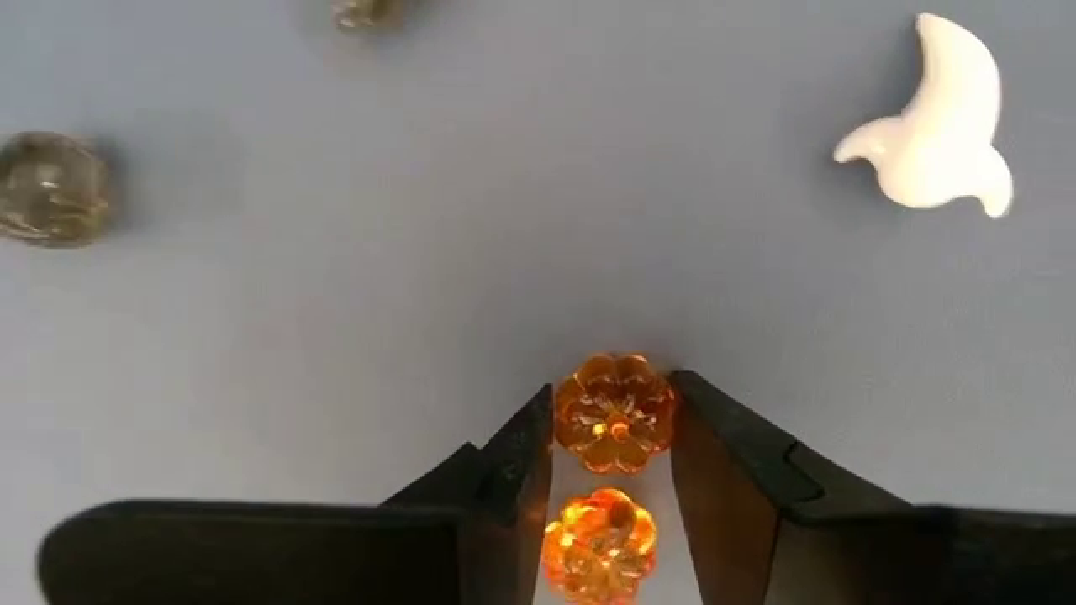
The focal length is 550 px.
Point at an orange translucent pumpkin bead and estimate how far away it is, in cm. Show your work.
Location: (614, 397)
Edges: (575, 455), (657, 373)
Span in the image = √((657 - 575)² + (455 - 373)²) = 116 px
Actual span ≈ 2.1 cm
Depth = focal length × actual span / span in the image = 550 × 2.1 / 116 = 10.0 cm
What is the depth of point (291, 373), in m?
0.109
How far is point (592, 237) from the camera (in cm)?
9.9
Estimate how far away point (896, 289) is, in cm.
9.6
